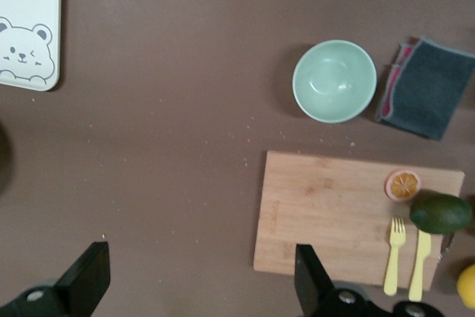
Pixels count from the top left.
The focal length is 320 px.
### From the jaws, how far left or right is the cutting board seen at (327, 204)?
From here, 192 mm to the right.

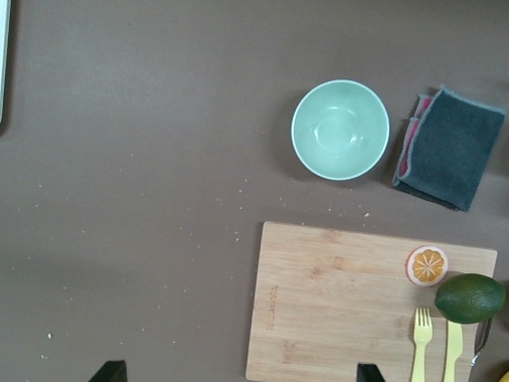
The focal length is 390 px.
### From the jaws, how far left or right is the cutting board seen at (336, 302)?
From here, 107 mm to the right.

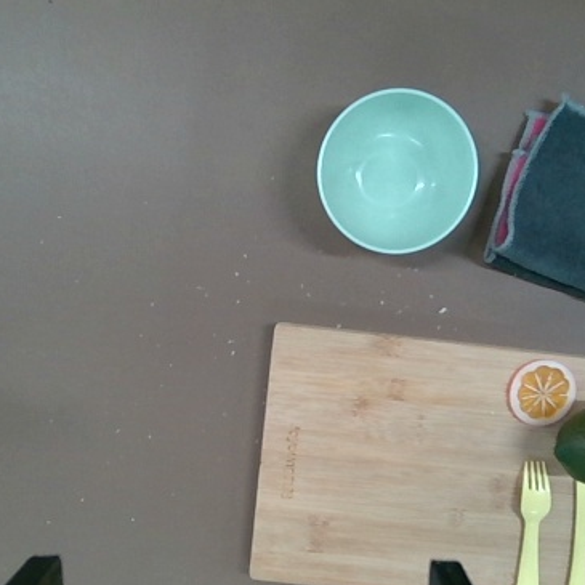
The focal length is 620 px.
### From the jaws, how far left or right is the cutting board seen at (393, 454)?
From here, 102 mm to the right.

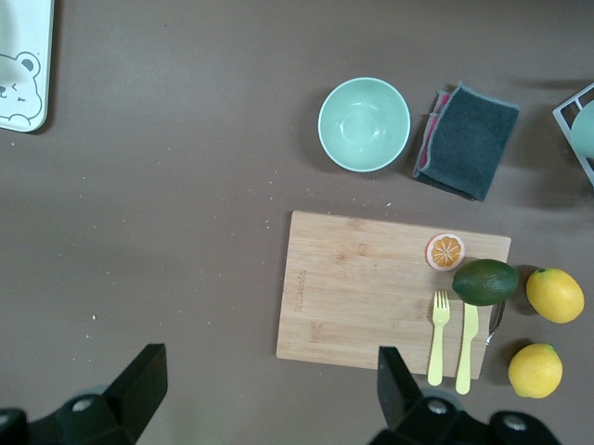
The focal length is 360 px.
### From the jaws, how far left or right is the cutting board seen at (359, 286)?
From here, 106 mm to the right.

